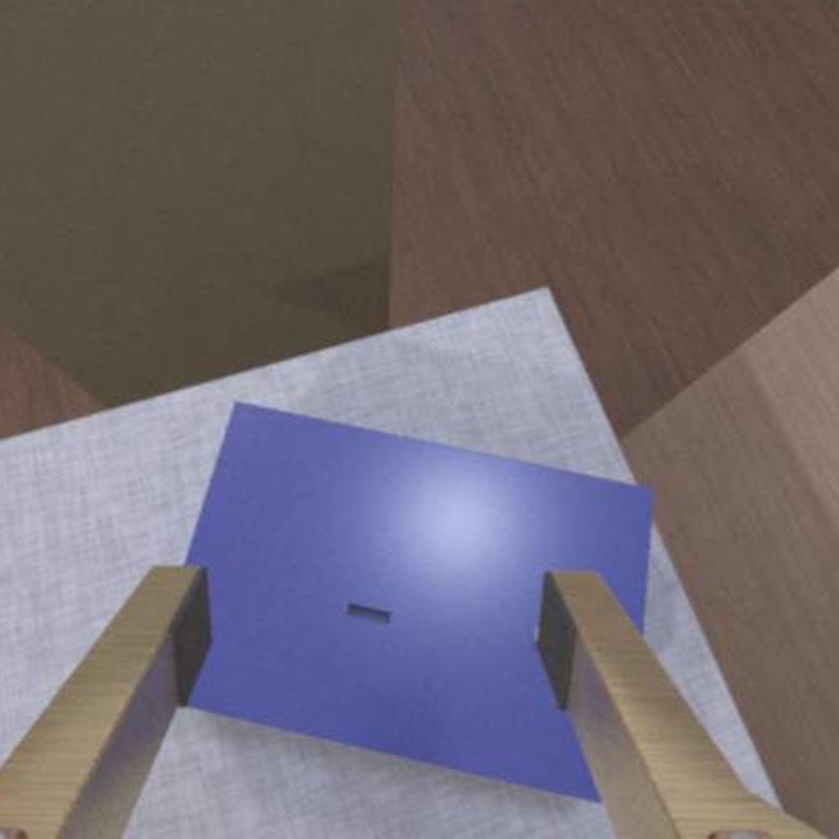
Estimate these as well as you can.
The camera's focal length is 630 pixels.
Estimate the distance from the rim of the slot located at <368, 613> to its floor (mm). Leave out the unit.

10

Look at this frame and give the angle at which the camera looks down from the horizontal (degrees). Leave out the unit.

71

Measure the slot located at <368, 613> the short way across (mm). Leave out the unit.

5

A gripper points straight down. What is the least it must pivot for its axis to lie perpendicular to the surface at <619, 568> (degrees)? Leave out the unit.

0

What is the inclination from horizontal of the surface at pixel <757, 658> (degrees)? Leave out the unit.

90

